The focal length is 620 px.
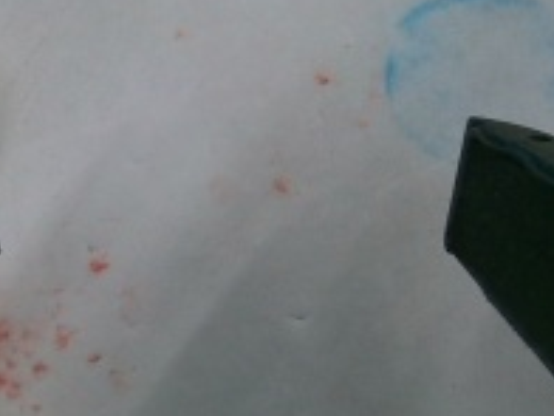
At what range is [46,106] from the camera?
0.523ft

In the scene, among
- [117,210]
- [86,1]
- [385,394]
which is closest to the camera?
[385,394]

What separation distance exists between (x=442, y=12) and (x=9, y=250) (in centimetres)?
11.9

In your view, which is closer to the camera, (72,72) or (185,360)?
(185,360)

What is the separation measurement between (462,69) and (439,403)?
2.88 inches

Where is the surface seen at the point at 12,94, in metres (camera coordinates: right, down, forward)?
(-0.074, -0.032, 0.163)

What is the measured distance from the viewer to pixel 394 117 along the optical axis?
14.3cm

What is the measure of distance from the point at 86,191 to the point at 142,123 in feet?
0.073

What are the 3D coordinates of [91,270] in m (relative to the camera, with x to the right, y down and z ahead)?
(-0.043, 0.015, 0.139)

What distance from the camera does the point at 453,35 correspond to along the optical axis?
149 mm

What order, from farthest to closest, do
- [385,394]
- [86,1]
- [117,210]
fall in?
[86,1] > [117,210] > [385,394]

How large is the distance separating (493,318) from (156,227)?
73 mm

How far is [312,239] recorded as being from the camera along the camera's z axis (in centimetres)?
13.5

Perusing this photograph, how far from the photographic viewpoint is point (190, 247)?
0.138 m

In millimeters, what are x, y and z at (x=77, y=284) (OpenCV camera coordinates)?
(-46, 18, 138)

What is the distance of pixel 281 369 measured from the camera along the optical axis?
0.411 feet

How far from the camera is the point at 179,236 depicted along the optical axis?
139 mm

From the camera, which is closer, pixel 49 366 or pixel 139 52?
pixel 49 366

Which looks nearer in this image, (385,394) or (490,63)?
(385,394)

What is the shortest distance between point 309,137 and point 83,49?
7.0 centimetres

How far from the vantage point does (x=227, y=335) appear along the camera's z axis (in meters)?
0.129

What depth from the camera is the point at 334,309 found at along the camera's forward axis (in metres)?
0.128
